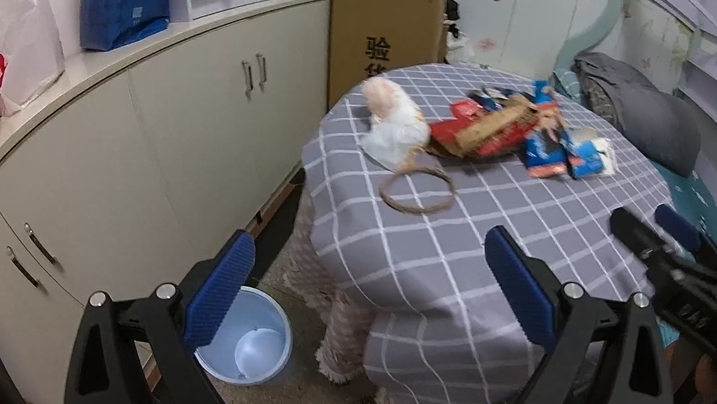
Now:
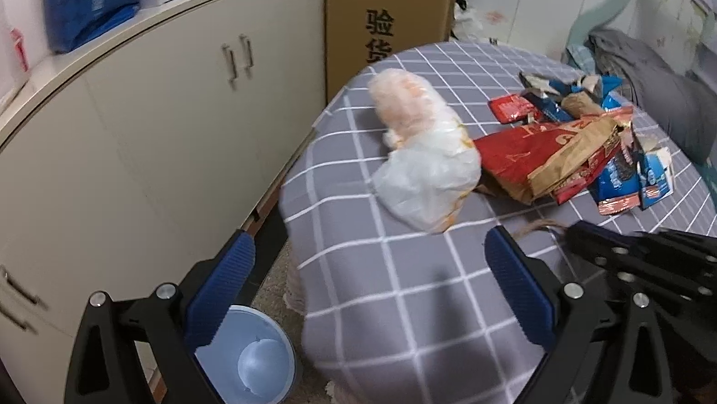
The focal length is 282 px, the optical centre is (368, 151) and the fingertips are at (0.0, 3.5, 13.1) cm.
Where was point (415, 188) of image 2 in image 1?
[386, 144]
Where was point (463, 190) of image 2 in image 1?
[416, 145]
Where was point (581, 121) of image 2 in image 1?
[503, 108]
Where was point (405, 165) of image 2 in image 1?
[381, 131]
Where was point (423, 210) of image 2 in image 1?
[390, 156]
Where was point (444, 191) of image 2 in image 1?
[403, 145]
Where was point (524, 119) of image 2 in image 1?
[474, 116]
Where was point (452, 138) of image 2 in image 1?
[410, 115]
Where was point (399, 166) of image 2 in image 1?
[377, 132]
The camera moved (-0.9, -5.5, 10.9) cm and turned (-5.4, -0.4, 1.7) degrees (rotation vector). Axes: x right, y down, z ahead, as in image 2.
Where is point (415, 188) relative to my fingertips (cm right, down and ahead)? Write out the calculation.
In image 1: (386, 144)
Lens distortion: small
Without the rotation = (386, 144) rotated by (5.4, 0.4, -1.7) degrees = (387, 117)
Shift in y = 117 − 188 = -71 px
Pixels from centre = 117 − 151 = -34 px
Depth = (focal length × move down − pixels from centre × move ahead) ÷ shift = (282 × (-5.5) − (-34) × 10.9) ÷ (-71) = (-1551 − (-370.6)) ÷ (-71) = -1180.4 ÷ (-71) = 16.6 cm
Right of the camera = (x − centre x) × depth ÷ focal length = (415 − 368) × 16.6 ÷ 282 = 2.8 cm
Down from the camera = (y − centre y) × depth ÷ focal length = (188 − 151) × 16.6 ÷ 282 = 2.2 cm
Offset = (right, down, depth) − fingertips = (2.8, 2.2, 16.6) − (0.0, 3.5, 13.1) = (2.8, -1.3, 3.5) cm
Is that point where the fingertips would close? no
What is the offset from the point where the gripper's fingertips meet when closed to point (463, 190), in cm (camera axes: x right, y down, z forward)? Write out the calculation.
In image 1: (416, 145)
Lens distortion: small
Without the rotation = (416, 145) rotated by (5.4, 0.4, -1.7) degrees = (418, 117)
Shift in y = 117 − 190 = -73 px
Pixels from centre = 117 − 151 = -34 px
Depth = (focal length × move down − pixels from centre × move ahead) ÷ shift = (282 × (-5.5) − (-34) × 10.9) ÷ (-73) = (-1551 − (-370.6)) ÷ (-73) = -1180.4 ÷ (-73) = 16.2 cm
Right of the camera ≈ 5.8 cm
Down from the camera ≈ 2.4 cm
Offset = (right, down, depth) − fingertips = (5.8, 2.4, 16.2) − (0.0, 3.5, 13.1) = (5.8, -1.1, 3.1) cm
Is that point where the fingertips would close? no
